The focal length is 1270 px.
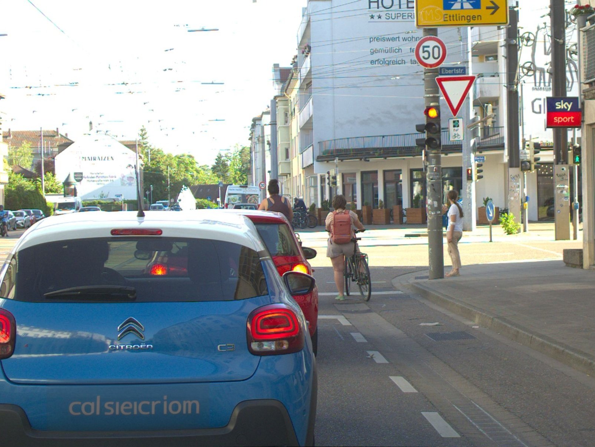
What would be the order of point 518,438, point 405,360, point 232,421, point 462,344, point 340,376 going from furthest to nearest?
point 462,344
point 405,360
point 340,376
point 518,438
point 232,421

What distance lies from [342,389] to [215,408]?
516 cm

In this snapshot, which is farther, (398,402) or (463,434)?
(398,402)

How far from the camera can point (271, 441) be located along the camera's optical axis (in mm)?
5628

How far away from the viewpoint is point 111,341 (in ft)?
18.3

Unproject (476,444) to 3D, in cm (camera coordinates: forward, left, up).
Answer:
(818, -115, -141)

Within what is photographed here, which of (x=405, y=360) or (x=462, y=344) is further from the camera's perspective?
(x=462, y=344)

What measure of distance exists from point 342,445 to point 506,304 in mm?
9164

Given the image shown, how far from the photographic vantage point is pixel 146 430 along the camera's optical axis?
217 inches

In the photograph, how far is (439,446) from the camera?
320 inches

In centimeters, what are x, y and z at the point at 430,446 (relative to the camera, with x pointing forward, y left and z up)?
(819, -86, -142)

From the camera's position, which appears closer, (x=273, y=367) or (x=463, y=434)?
(x=273, y=367)

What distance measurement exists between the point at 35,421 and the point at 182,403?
25.2 inches

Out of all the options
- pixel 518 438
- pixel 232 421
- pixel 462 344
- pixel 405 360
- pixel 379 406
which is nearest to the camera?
pixel 232 421

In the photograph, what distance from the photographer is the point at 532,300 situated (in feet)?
56.5

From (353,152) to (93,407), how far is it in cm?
6857

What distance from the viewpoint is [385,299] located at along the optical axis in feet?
66.9

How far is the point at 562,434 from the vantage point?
27.8 ft

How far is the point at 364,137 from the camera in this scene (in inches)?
2907

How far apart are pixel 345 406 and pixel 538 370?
2502 millimetres

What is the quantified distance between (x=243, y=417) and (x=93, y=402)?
0.66m

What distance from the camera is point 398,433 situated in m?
8.68

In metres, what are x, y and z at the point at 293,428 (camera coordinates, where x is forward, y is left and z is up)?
(5.71, 0.02, -0.91)
